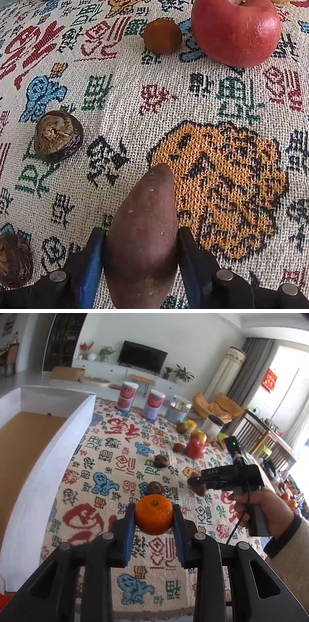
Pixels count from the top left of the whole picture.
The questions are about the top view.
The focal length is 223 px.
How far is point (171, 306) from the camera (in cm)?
11.5
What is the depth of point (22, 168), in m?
0.174
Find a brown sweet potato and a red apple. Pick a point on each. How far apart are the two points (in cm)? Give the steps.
Brown sweet potato: pixel (144, 249), depth ≈ 9.4 cm
Red apple: pixel (236, 23), depth ≈ 9.9 cm
Offset across the image ≈ 13.4 cm
Depth offset = 9.9 - 9.4 = 0.5 cm
Distance = √(offset across the image² + depth offset²) = √(13.4² + 0.5²) = 13.4 cm
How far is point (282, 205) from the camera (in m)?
0.111
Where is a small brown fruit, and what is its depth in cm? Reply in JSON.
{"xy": [163, 36], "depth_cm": 14.3}
